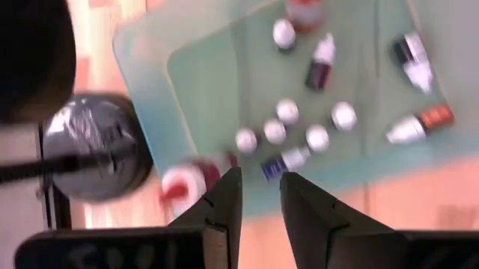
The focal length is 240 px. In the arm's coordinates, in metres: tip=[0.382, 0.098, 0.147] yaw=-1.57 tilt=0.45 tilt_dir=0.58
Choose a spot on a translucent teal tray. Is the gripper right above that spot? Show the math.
Translucent teal tray: at (210, 83)
Spot straight below the gripper: (287, 159)
Error right in the picture ≈ -0.077 m
Error up in the picture ≈ 0.079 m
Picture right, in the arm's axes = (cos(yaw), sin(yaw)) = (cos(-1.57), sin(-1.57)) = (0.001, -1.000)
Picture up, in the arm's axes = (-sin(yaw), cos(yaw)) = (1.000, 0.001)
Move = error right × picture right + error up × picture up = -0.077 × (0.001, -1.000) + 0.079 × (1.000, 0.001) = (0.079, 0.077) m
Goal = tip + move = (0.382, 0.098) + (0.079, 0.077) = (0.461, 0.175) m
Distance to move = √(0.079² + 0.077²) = 0.110 m
Lined up (within 0.02 m)? 0.110 ≥ 0.02, so no
